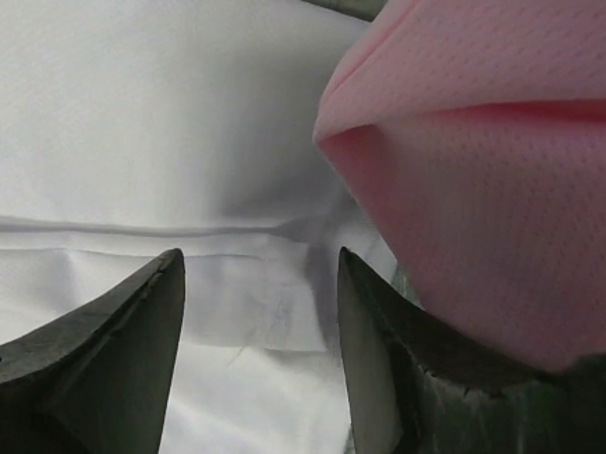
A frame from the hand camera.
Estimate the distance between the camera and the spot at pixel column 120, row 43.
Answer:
13.7 cm
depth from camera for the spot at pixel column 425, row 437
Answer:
6.3 cm
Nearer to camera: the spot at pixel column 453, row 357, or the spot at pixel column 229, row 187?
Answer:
the spot at pixel column 453, row 357
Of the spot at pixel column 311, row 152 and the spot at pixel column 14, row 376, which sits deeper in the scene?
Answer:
the spot at pixel column 311, row 152
